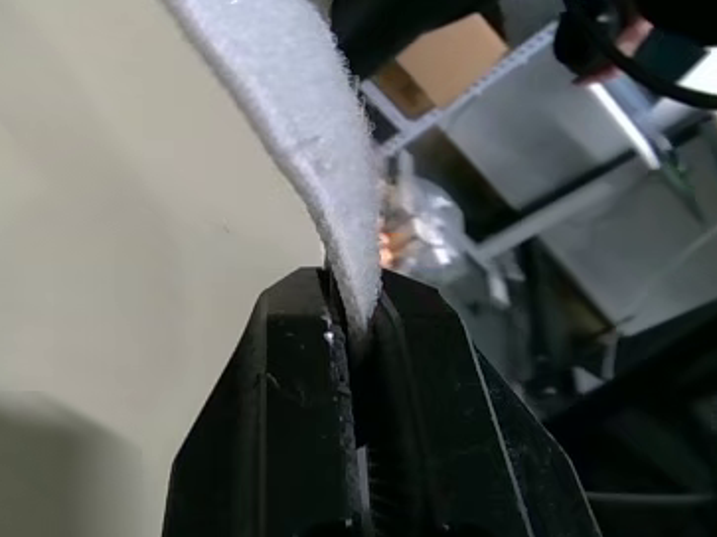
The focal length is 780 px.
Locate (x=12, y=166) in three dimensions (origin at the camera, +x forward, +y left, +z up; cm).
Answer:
(10.4, 4.9, 1.4)

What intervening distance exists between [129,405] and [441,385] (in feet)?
0.156

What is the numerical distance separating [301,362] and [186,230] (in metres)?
0.062

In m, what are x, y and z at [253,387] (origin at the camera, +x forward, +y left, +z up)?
(0.071, 0.010, -0.011)

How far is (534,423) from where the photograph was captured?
2.77 inches

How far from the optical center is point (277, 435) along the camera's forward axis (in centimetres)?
6.5

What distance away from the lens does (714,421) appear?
19.73 inches

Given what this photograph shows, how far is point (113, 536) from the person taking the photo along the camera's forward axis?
0.086 meters

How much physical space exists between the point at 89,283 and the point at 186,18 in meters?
0.054

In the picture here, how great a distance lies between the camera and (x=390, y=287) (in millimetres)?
81

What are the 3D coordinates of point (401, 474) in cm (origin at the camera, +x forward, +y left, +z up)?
(6.4, -0.3, -1.7)

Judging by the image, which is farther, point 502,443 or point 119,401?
point 119,401

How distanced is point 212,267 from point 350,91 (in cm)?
6.1

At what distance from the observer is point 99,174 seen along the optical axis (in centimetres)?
11.8

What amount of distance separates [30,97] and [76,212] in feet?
0.068

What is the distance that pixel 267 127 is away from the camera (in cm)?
6.7

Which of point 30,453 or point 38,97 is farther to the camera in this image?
point 38,97

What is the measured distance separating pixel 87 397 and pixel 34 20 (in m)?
0.068

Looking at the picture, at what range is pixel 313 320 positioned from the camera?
7.8 cm

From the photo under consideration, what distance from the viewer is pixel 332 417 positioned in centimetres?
6.7

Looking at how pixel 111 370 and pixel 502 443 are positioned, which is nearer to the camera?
pixel 502 443
